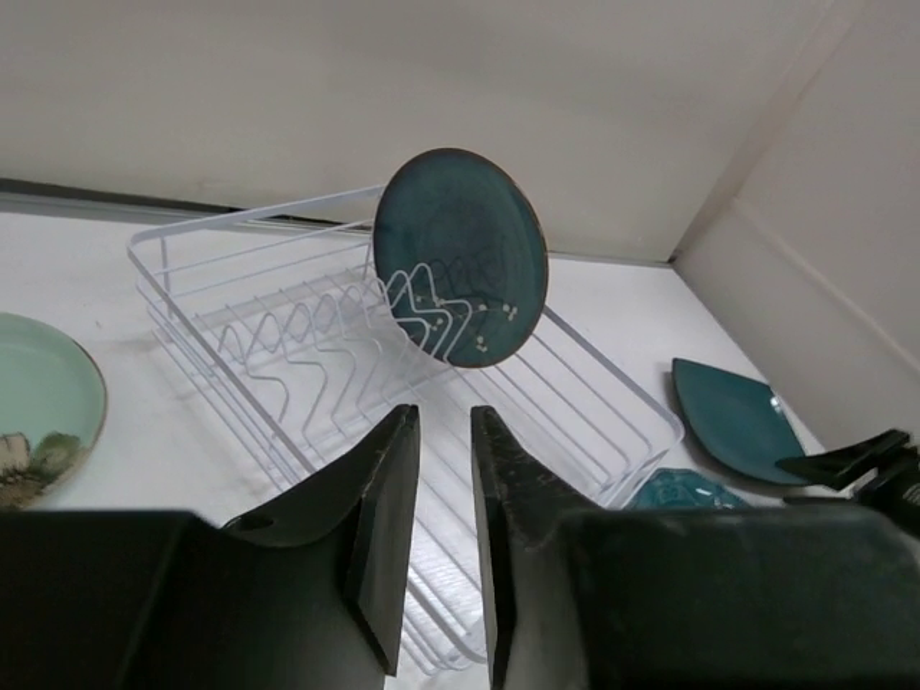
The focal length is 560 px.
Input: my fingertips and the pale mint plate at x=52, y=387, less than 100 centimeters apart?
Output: Yes
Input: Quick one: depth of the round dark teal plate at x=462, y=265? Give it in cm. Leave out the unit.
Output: 53.6
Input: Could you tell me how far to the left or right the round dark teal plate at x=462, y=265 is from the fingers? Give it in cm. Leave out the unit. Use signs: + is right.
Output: 0.5
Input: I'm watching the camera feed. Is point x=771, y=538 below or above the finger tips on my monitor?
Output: Below
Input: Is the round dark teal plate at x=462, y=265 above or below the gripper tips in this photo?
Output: Above
